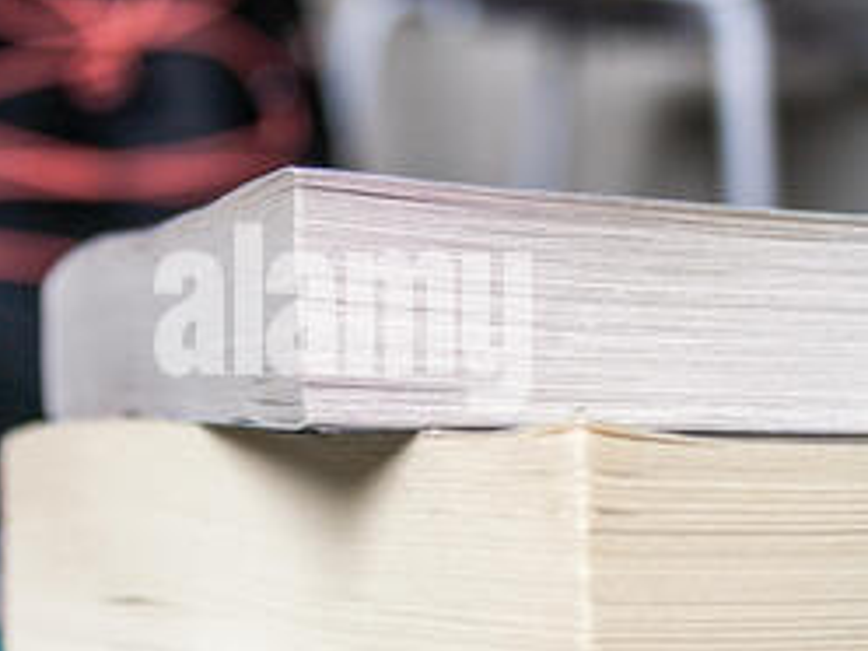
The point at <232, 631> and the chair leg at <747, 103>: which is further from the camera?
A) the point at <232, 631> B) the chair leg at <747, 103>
B
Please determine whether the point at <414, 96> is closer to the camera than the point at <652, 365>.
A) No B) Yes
A
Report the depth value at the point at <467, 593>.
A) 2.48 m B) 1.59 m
B
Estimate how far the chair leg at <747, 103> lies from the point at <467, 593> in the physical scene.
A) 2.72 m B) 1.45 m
B
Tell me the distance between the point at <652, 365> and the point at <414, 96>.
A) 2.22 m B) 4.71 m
A
